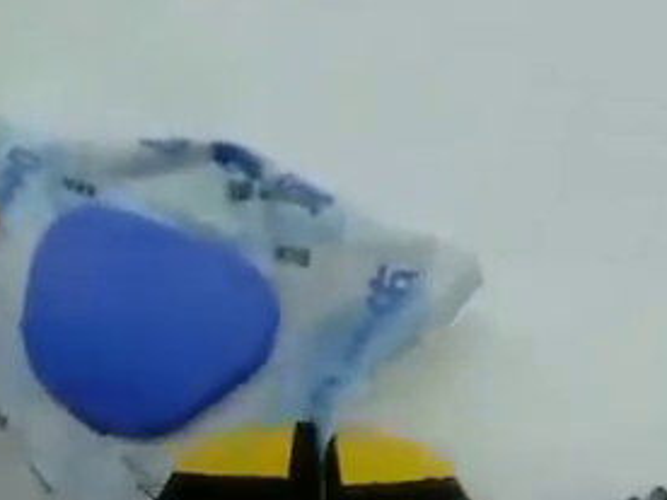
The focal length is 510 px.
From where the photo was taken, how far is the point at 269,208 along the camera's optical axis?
16.6 cm

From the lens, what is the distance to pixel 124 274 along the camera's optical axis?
16.8 centimetres

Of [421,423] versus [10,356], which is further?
[10,356]

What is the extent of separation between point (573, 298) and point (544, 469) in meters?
0.05

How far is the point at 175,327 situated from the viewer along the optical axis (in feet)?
0.51

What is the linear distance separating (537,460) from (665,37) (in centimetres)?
16.4

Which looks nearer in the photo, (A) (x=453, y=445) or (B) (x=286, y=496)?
(B) (x=286, y=496)

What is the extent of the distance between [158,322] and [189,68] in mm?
130

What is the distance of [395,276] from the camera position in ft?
0.45

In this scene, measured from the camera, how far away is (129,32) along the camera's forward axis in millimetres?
257

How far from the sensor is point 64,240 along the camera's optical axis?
0.600ft

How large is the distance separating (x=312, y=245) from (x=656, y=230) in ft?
0.35

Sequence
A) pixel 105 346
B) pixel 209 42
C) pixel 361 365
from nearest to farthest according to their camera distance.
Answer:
pixel 361 365
pixel 105 346
pixel 209 42

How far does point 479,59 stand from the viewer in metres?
0.18

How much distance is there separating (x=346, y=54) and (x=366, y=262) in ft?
0.33

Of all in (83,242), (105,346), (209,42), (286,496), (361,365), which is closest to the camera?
(286,496)

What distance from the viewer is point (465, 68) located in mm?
181

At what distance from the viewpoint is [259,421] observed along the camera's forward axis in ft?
0.45

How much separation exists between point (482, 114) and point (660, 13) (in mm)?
99

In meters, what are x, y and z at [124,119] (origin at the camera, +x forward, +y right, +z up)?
(0.224, -0.100, 0.061)

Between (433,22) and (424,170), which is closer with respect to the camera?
(424,170)

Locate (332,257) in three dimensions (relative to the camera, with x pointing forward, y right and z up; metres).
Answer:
(0.149, 0.000, -0.002)

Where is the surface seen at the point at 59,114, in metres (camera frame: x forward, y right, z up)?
(0.245, -0.150, 0.072)
